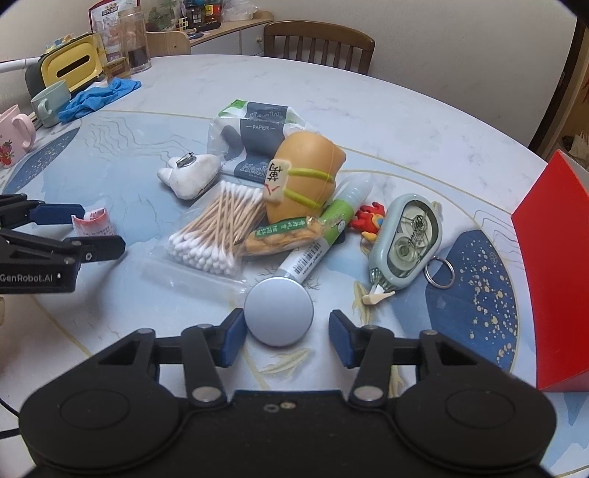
Depth reading at the spot at x=251, y=317?
Options: 145 mm | 295 mm | 207 mm | 420 mm
Answer: 145 mm
What's the distance from my viewpoint to the spot at x=374, y=237?
Options: 279 mm | 198 mm
Answer: 198 mm
Seen from the camera, which is farther off, the spot at x=177, y=112 or the spot at x=262, y=17?
Options: the spot at x=262, y=17 | the spot at x=177, y=112
Answer: the spot at x=262, y=17
Checking: how far is the spot at x=166, y=293 from my camera right now?
Options: 173 mm | 356 mm
Answer: 173 mm
I'd like the distance from the camera to the spot at x=244, y=288.
Options: 171 mm | 34 mm | 59 mm | 100 mm
Answer: 171 mm
Next, the distance between the spot at x=177, y=112 and the spot at x=374, y=237.
Options: 211 mm | 314 mm | 96 mm | 142 mm
Answer: 314 mm
distance from the spot at x=268, y=310 to the spot at x=166, y=293?
Options: 79 mm | 290 mm | 151 mm
Answer: 79 mm
Length of the straight line joining the spot at x=244, y=288 and the spot at x=251, y=317?
Options: 13 mm | 30 mm | 20 mm | 9 mm
Answer: 30 mm
